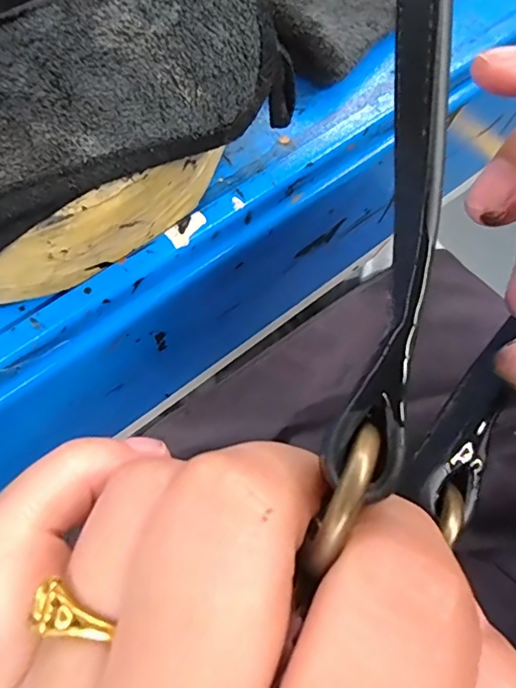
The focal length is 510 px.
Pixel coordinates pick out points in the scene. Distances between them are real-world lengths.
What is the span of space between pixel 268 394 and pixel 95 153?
1.143ft

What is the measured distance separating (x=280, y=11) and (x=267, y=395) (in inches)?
12.56

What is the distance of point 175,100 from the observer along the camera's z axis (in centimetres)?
13.3

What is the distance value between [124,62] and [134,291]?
7.5cm

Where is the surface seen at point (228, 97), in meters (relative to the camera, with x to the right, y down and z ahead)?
(-0.009, -0.072, 0.142)

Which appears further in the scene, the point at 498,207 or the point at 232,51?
the point at 232,51

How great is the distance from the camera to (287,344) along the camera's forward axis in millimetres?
449

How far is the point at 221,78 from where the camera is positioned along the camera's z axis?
13.9 cm

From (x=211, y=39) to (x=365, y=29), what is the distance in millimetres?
100

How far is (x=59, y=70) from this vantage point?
0.125 metres

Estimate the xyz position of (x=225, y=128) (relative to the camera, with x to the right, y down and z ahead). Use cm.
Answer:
(-1.0, -6.4, 14.4)

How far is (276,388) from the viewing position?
458mm

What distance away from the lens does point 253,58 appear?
0.476ft

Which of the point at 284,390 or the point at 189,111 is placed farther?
the point at 284,390

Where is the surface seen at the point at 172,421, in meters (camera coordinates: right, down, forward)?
(-0.072, 0.062, 0.433)

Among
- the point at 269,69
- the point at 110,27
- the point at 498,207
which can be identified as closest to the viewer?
the point at 498,207

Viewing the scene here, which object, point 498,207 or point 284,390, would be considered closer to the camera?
point 498,207

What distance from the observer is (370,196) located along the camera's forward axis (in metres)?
0.255

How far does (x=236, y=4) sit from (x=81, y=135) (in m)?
0.065

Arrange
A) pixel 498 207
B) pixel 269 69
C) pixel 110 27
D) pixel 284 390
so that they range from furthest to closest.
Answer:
pixel 284 390 > pixel 269 69 > pixel 110 27 > pixel 498 207

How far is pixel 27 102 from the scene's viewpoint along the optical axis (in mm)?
119

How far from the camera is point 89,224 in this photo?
14.4cm
